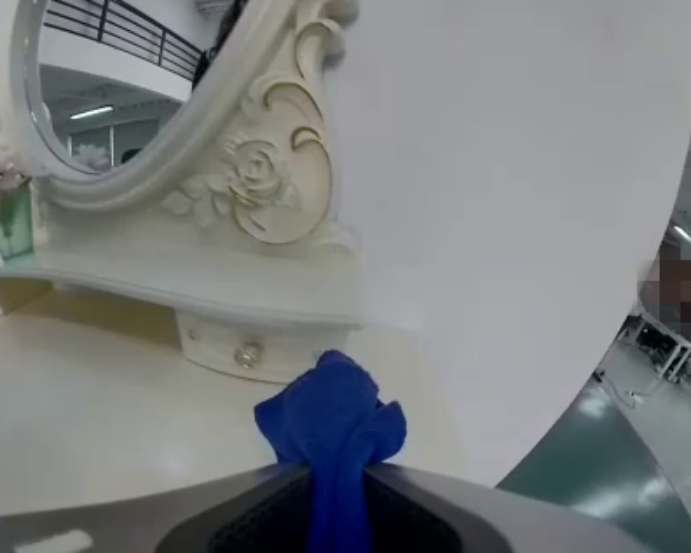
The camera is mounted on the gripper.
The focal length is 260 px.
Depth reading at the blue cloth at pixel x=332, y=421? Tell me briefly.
Depth: 96 mm.
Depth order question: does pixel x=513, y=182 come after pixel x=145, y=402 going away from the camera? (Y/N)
Y.
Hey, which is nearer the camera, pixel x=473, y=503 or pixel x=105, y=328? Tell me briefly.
Pixel x=473, y=503 is closer to the camera.
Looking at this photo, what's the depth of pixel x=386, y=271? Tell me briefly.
I'd say 346 mm.
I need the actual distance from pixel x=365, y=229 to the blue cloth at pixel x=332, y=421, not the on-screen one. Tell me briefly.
It comes to 260 mm.
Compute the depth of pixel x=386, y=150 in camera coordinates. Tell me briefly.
286 mm from the camera.
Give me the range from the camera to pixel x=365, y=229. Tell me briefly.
327 mm.
